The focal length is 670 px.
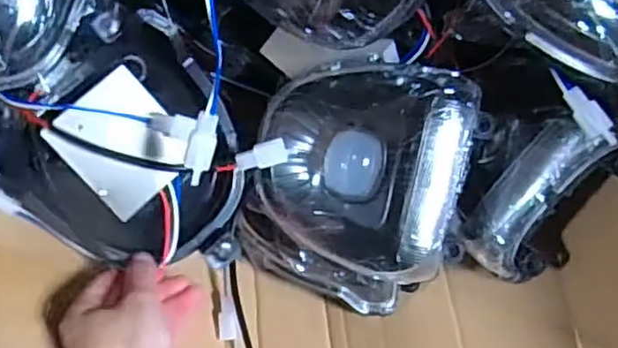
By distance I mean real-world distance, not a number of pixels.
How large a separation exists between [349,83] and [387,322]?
16.9 centimetres

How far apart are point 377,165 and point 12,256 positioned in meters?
0.229

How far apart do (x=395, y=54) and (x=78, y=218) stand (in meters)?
0.220

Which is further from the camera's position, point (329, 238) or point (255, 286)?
point (255, 286)

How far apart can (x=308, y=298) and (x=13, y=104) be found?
0.234m

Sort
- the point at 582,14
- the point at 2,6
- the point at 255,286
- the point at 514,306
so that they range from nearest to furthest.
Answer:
the point at 582,14 → the point at 2,6 → the point at 514,306 → the point at 255,286

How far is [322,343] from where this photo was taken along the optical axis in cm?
46.5

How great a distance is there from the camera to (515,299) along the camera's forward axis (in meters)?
0.434

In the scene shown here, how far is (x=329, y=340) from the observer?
46.6 centimetres

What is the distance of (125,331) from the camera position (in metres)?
0.338

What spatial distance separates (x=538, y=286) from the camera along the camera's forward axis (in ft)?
1.411

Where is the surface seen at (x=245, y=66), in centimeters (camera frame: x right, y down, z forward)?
(-4.3, -7.3, 45.3)

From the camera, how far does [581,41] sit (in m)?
0.342

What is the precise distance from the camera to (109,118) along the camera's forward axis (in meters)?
0.396

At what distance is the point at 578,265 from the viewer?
1.612 ft

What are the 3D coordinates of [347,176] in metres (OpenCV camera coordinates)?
(0.024, 0.001, 0.413)

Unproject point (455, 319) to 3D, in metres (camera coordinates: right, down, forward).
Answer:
(0.098, 0.097, 0.445)

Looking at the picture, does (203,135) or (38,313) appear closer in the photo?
(203,135)

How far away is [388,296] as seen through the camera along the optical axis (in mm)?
447

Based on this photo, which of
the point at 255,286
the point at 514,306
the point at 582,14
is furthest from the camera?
the point at 255,286

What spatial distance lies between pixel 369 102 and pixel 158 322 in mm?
179

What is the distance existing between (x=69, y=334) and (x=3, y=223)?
3.80 inches
